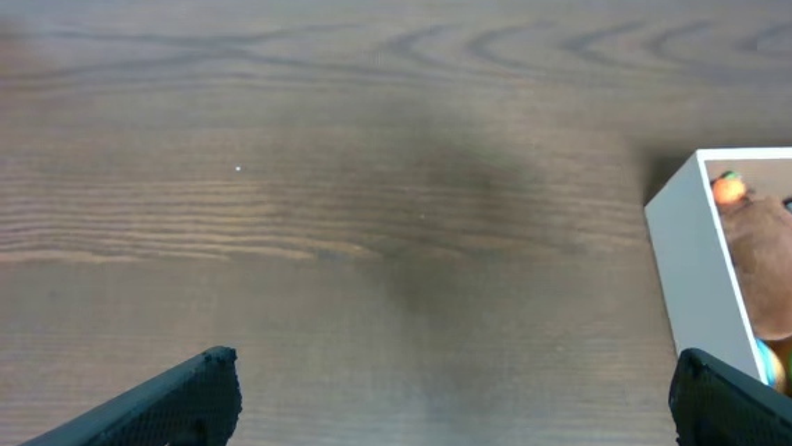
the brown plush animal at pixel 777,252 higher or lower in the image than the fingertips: Higher
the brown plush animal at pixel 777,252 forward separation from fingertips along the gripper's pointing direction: 20 cm
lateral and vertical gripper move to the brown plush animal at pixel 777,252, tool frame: Right by 23 cm / down by 9 cm
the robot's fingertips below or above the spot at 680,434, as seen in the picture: Above
